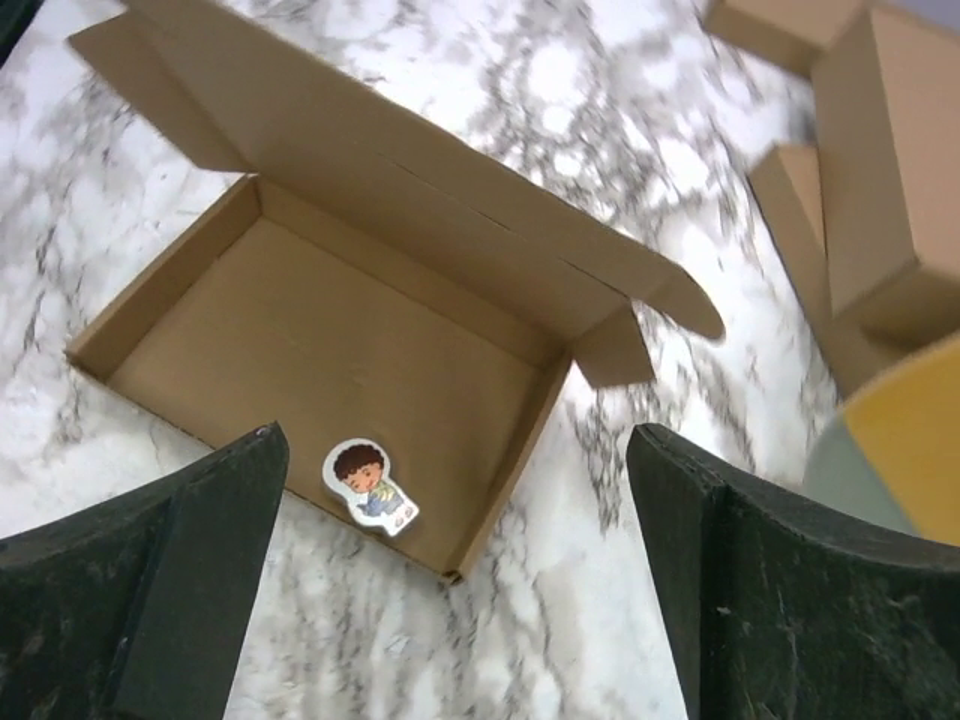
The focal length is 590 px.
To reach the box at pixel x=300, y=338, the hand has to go left.
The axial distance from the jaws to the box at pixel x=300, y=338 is 13.1 cm.
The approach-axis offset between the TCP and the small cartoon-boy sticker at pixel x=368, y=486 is 5.0 cm.
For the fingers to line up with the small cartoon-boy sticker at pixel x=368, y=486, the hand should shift 4.6 cm left.
